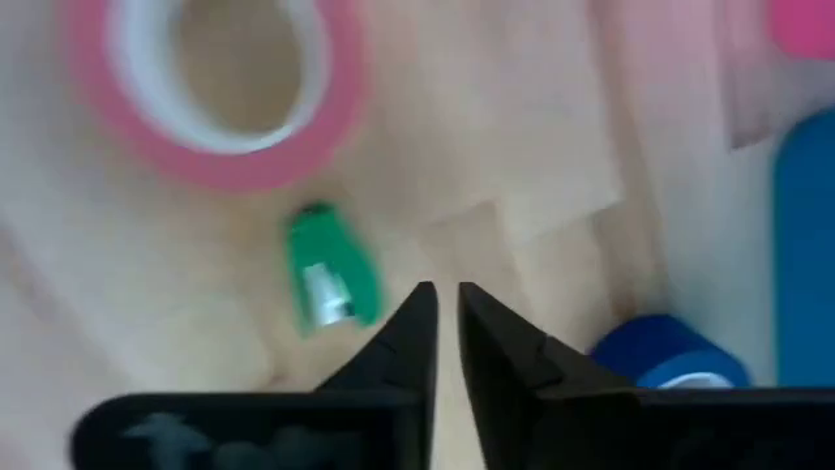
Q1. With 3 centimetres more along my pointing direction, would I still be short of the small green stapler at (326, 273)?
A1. no

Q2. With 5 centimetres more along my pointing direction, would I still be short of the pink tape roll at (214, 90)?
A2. no

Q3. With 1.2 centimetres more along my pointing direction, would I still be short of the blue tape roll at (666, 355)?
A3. yes

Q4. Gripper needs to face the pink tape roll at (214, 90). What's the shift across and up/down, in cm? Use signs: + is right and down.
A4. [-6.6, -5.2]

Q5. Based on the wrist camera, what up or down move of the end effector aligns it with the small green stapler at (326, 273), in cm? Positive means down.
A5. -0.1

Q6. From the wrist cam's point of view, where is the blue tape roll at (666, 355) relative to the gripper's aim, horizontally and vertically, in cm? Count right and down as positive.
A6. [+7.8, +3.8]

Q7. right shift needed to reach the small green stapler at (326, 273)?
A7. no

